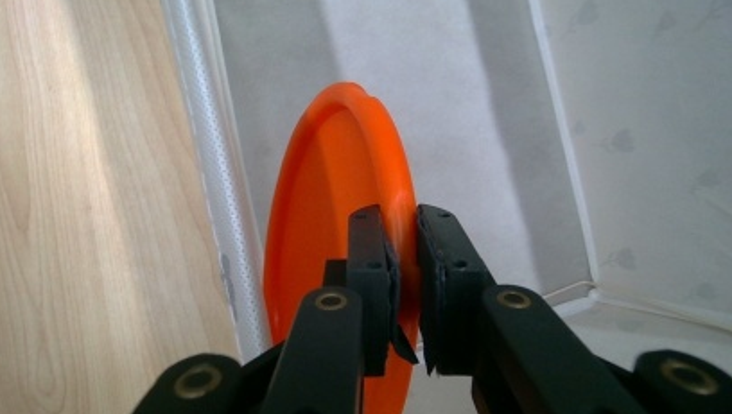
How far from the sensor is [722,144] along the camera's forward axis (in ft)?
0.75

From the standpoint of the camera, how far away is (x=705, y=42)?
22.7 cm

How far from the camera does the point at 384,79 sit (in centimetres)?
30.6

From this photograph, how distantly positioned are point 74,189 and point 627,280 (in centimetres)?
40.9

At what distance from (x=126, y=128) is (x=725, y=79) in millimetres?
373

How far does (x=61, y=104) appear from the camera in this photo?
259 mm

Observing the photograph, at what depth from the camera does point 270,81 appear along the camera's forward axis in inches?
11.34

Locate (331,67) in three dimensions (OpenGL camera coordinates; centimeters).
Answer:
(-2.7, 10.7, -29.8)

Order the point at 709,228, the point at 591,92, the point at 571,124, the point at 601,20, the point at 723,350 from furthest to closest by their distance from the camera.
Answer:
the point at 571,124, the point at 591,92, the point at 601,20, the point at 709,228, the point at 723,350

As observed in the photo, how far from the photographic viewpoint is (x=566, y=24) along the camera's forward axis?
0.31m

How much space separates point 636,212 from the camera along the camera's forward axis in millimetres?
289

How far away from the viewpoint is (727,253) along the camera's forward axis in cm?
23.8

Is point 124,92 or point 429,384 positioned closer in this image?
point 124,92

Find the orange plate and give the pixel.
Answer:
[334, 199]

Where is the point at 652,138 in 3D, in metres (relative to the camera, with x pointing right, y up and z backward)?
(0.198, 0.047, -0.268)

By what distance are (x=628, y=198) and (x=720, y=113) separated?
8.1cm

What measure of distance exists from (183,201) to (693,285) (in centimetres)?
35.3

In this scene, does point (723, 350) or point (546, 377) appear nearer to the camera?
point (546, 377)
